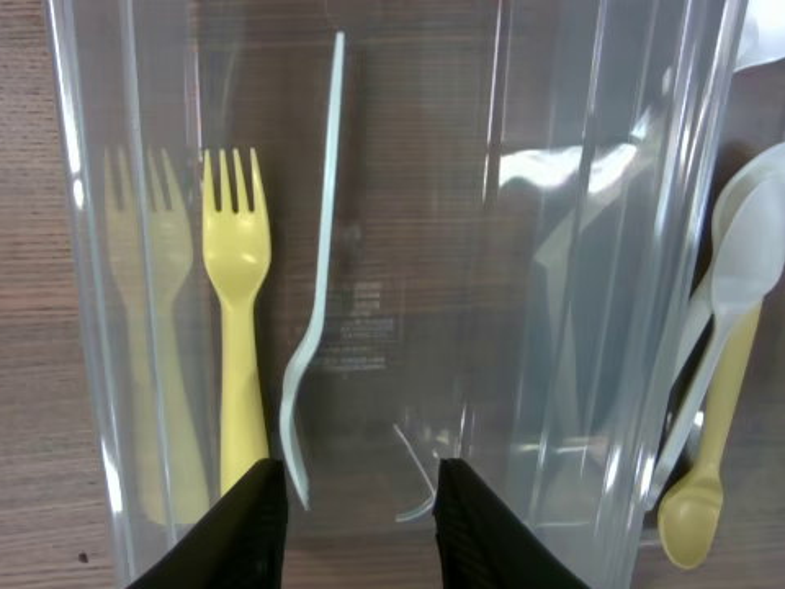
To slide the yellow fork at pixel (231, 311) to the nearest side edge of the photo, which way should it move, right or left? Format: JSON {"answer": "left"}
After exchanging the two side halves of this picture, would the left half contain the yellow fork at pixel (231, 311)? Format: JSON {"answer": "no"}
